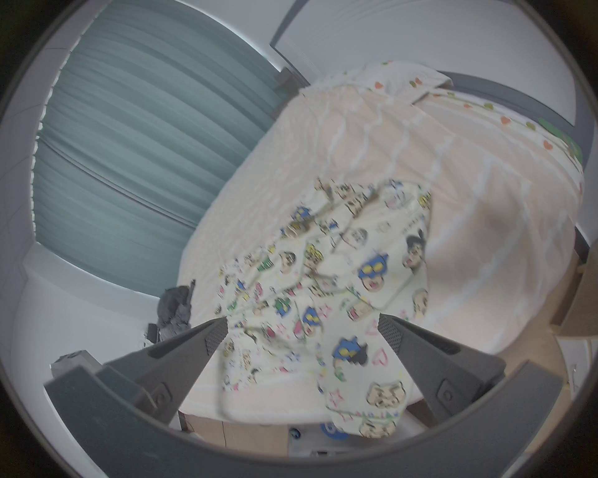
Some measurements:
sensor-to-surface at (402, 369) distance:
133 millimetres
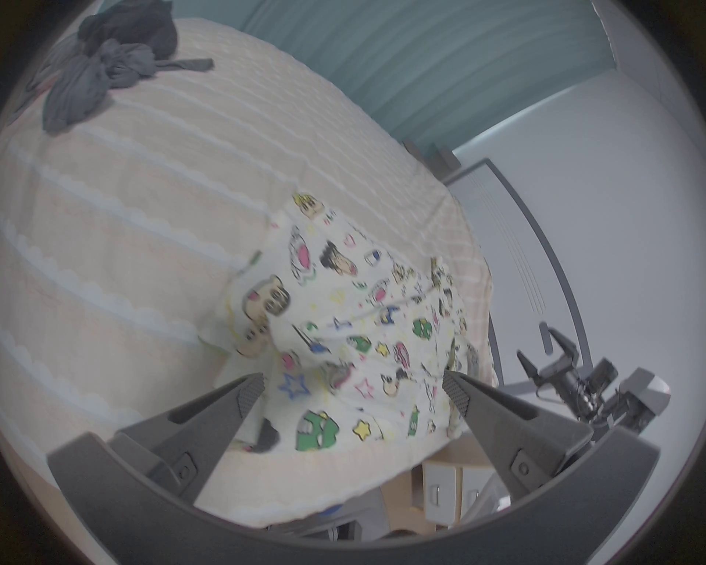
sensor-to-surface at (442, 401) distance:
295 millimetres
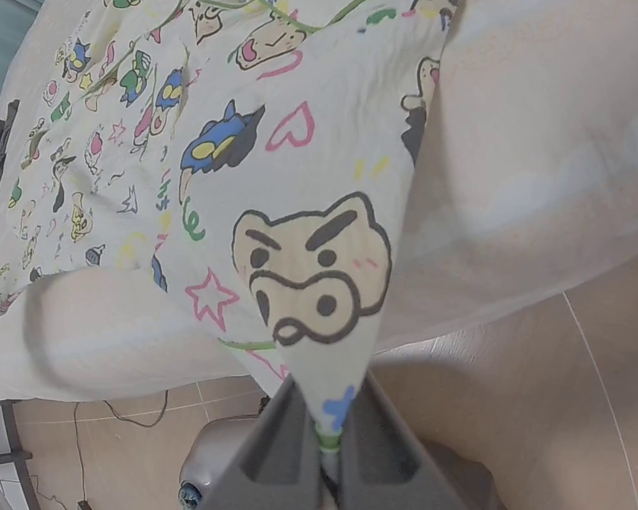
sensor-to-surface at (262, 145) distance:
111 millimetres
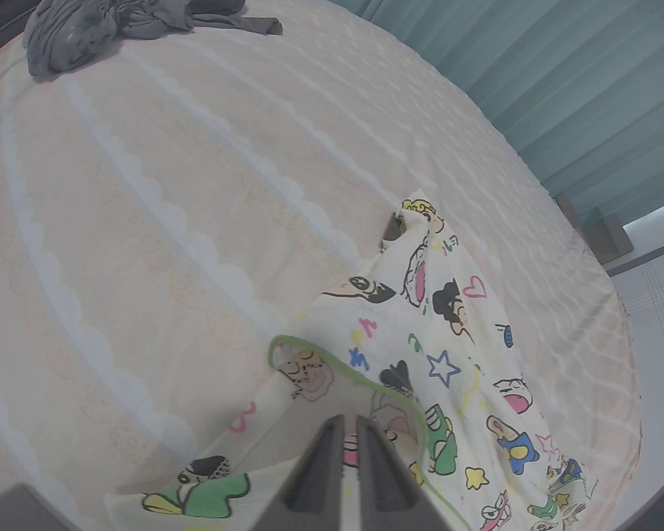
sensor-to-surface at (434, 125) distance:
378 millimetres
